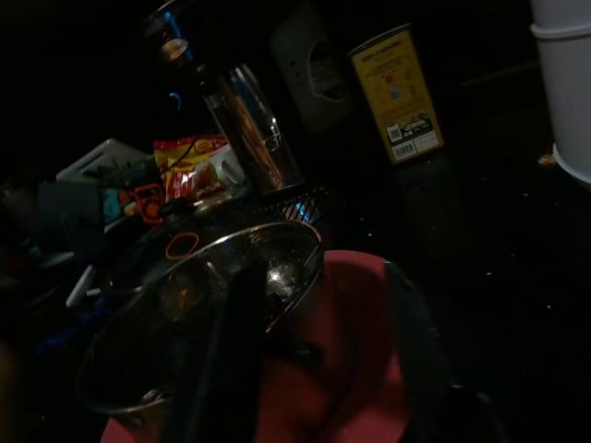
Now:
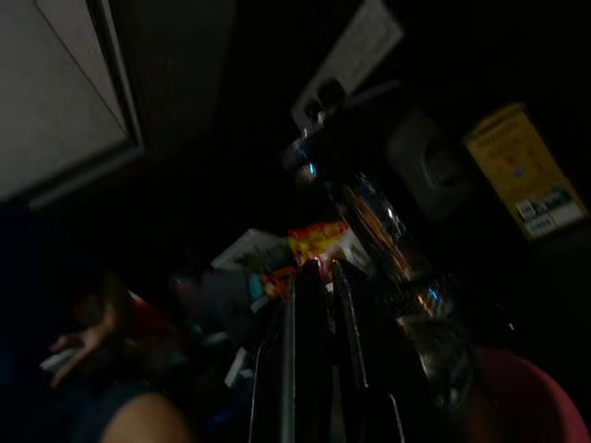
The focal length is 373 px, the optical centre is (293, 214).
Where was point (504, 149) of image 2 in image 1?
[386, 68]
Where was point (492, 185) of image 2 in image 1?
[370, 104]
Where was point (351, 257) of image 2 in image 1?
[222, 175]
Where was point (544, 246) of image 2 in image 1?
[405, 169]
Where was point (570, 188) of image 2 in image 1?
[433, 118]
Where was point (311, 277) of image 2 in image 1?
on the gripper
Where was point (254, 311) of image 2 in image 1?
[107, 229]
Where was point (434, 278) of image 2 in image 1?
[305, 191]
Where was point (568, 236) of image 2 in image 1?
[425, 161]
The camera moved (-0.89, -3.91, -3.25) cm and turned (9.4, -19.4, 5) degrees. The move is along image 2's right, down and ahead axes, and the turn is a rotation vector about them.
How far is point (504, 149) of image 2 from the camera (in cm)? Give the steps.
In image 1: (386, 68)
Lens distortion: small
Corrected for the turn = (386, 68) rotated by (-9.4, 19.4, -5) degrees = (516, 105)
Shift in y = 105 - 149 = -44 px
Pixels from centre = 105 - 214 = -109 px
Depth = (focal length * move down - pixels from centre * move ahead) / shift = (373 * (-3.91) - (-109) * (-3.25)) / (-44) = (-1458.43 - 354.25) / (-44) = -1812.68 / (-44) = 41.2 cm
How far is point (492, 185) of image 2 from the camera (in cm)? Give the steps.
In image 1: (370, 104)
Lens distortion: small
Corrected for the turn = (370, 104) rotated by (-9.4, 19.4, -5) degrees = (503, 146)
Shift in y = 146 - 185 = -39 px
Pixels from centre = 146 - 214 = -68 px
Depth = (focal length * move down - pixels from centre * move ahead) / shift = (373 * (-3.91) - (-68) * (-3.25)) / (-39) = (-1458.43 - 221) / (-39) = -1679.43 / (-39) = 43.1 cm
